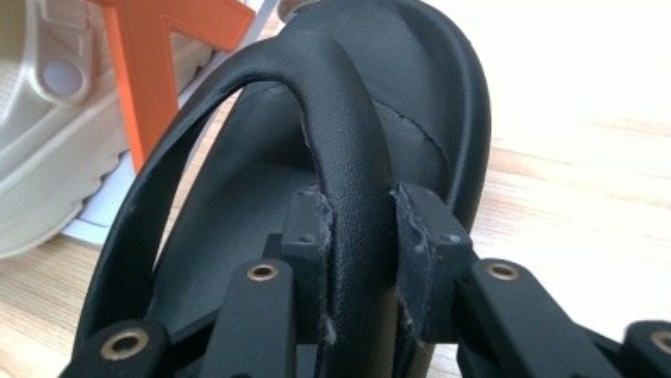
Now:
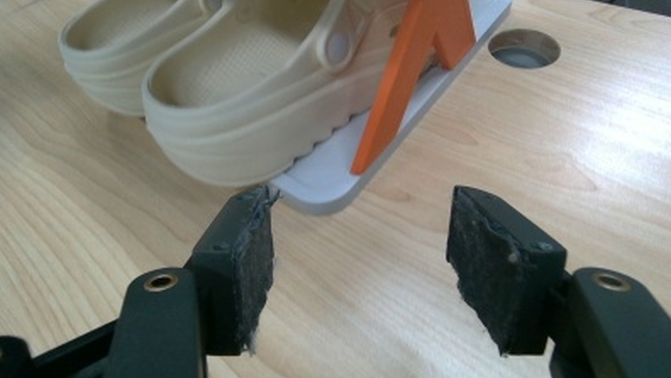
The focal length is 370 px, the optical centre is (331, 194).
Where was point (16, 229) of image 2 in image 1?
out of view
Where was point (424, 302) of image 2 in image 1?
hidden
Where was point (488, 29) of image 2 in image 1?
out of view
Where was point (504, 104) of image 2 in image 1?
hidden
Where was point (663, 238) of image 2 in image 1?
hidden
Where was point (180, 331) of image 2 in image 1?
on the gripper
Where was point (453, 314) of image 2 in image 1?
hidden
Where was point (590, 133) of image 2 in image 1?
hidden
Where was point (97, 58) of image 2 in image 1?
out of view
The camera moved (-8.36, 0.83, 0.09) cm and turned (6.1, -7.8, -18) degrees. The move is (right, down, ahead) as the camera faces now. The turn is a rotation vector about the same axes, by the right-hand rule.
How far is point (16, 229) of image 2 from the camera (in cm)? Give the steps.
In image 1: out of view, so can't triangulate
Depth by eye ~ 22.8 cm
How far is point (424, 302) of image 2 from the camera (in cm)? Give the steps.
In image 1: hidden, so can't triangulate
Depth by eye ~ 17.4 cm
